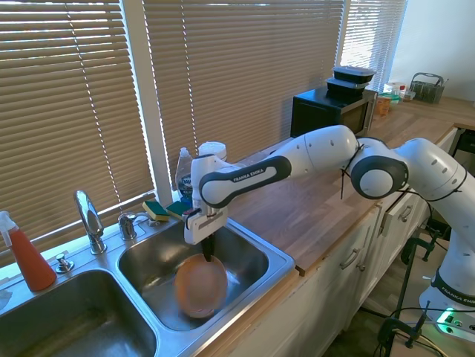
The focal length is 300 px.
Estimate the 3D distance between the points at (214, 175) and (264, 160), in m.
0.141
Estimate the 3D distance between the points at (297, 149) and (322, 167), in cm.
8.0
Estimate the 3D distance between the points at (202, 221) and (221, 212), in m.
0.111
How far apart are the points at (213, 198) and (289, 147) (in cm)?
24.1
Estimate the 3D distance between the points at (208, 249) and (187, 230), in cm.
12.6
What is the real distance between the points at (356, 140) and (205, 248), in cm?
56.7
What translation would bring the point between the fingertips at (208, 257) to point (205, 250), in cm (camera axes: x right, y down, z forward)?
-1.0, -2.9, -1.9
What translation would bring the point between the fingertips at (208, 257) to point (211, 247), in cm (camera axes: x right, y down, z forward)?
1.1, -3.7, -0.9
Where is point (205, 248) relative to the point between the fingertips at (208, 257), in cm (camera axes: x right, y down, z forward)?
-1.0, -3.5, -2.2
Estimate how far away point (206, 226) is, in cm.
93.6
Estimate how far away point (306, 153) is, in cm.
75.0
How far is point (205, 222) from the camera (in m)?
0.935
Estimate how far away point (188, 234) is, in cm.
88.2
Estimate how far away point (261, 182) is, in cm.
76.1
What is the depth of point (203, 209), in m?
0.911
